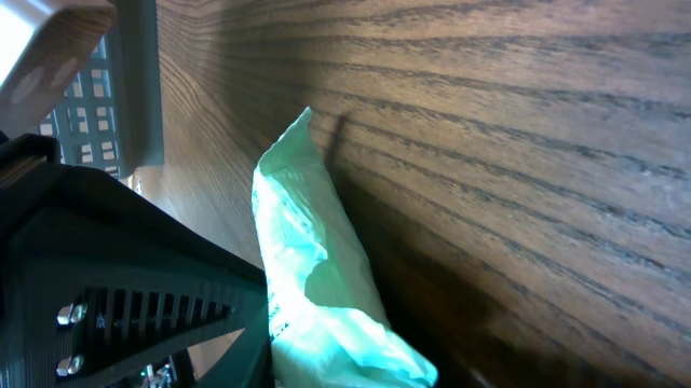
The camera is separated from the spot at (191, 276) by 11 cm.
The direct distance between the spot at (312, 341) and the spot at (108, 77) works out to 37 cm.
Of the spot at (449, 233) and the spot at (197, 167), the lower depth value goes to the spot at (449, 233).
The distance between the lens and the spot at (312, 341) is 7 cm.
The camera is separated from the spot at (108, 77) by 33 cm.
The distance between the lens and the spot at (450, 205) is 8 cm.
The range from the camera to the spot at (356, 249) is 9 cm.
